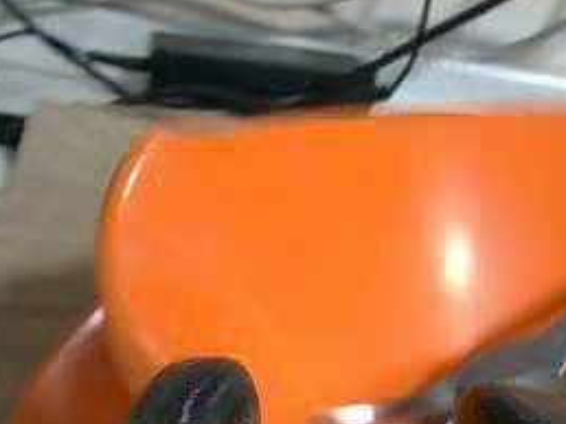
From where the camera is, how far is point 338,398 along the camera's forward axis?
222 mm

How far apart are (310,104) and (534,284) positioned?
0.284 metres

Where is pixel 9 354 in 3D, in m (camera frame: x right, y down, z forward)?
(-0.074, 0.039, 0.239)

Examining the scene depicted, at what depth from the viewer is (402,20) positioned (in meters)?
0.557

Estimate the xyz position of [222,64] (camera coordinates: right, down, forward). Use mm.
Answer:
(-34, -80, 510)

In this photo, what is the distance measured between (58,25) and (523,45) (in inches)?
11.35

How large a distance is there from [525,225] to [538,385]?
0.150ft

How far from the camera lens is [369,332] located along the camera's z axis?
0.760 ft

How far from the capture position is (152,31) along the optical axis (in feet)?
1.776

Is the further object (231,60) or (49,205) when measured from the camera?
(231,60)

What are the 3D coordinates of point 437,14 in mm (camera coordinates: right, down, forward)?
(92, -117, 553)

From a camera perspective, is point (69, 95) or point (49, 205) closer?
point (49, 205)

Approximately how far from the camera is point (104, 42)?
1.758ft

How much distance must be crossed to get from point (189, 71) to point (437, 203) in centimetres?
28.9

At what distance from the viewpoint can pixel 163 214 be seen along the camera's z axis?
0.639 feet

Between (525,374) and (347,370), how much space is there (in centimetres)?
4.9

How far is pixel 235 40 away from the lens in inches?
21.67

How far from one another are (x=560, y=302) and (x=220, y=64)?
0.306m

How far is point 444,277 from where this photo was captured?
9.61 inches

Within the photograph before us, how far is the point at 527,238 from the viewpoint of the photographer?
9.83 inches
